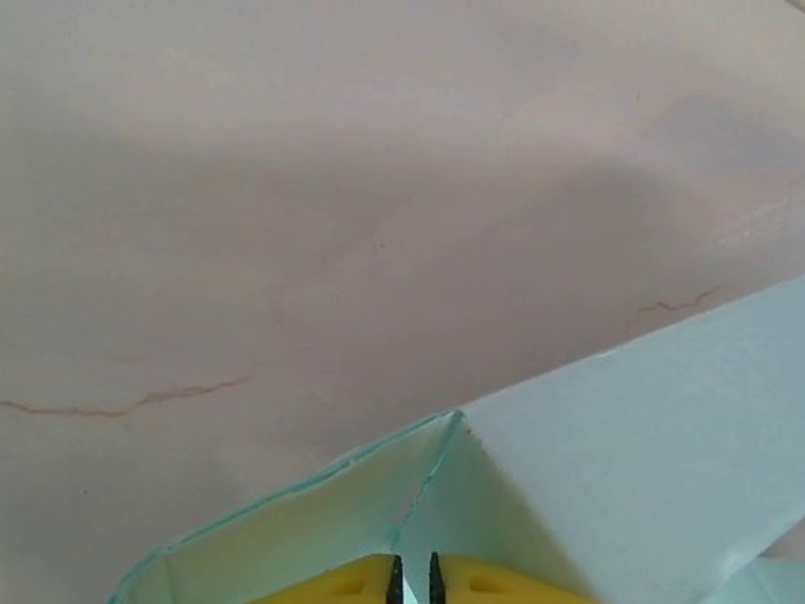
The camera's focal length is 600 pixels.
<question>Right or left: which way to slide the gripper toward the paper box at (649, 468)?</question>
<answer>Right.</answer>
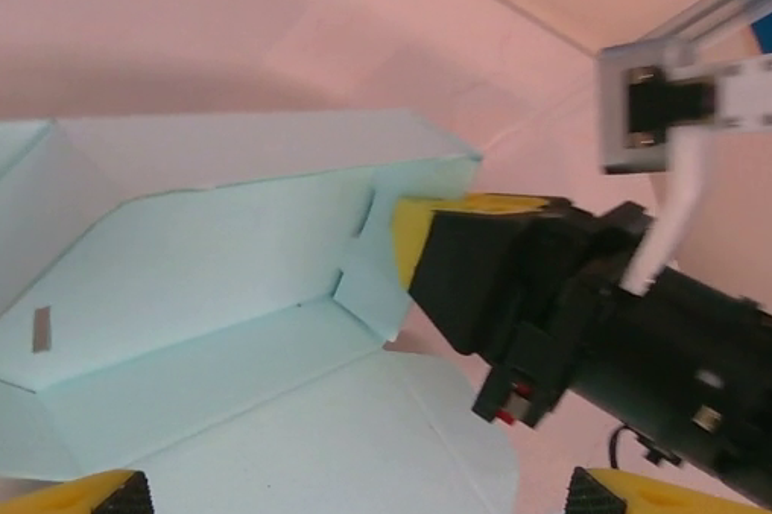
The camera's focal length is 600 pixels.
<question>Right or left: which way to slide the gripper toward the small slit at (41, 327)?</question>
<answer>Left.</answer>
